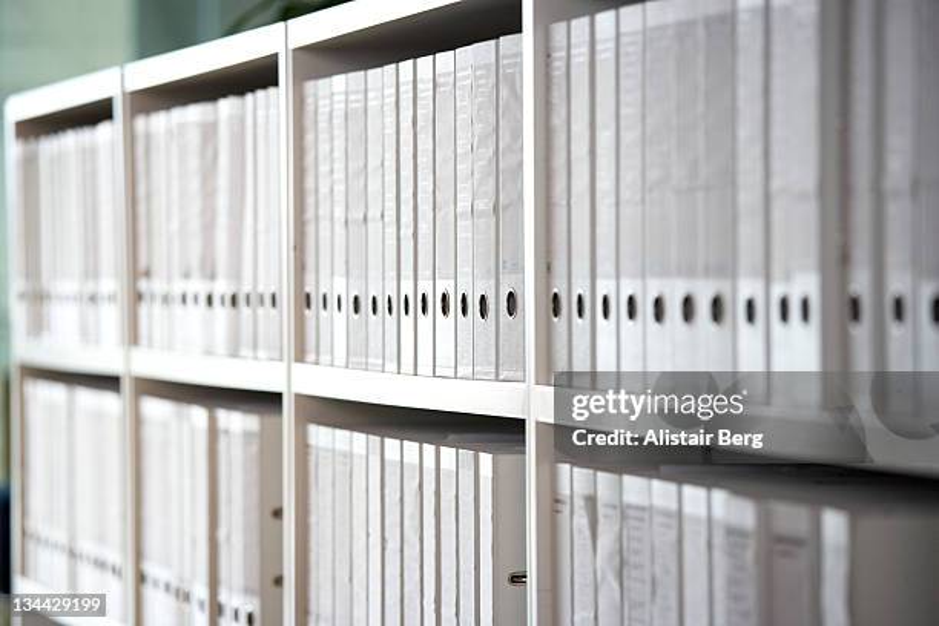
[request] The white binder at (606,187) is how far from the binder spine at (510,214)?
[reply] 0.16 m
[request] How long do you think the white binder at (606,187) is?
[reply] 0.31 m
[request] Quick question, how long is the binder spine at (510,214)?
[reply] 0.32 m
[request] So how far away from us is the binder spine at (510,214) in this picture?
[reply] 1.90 m
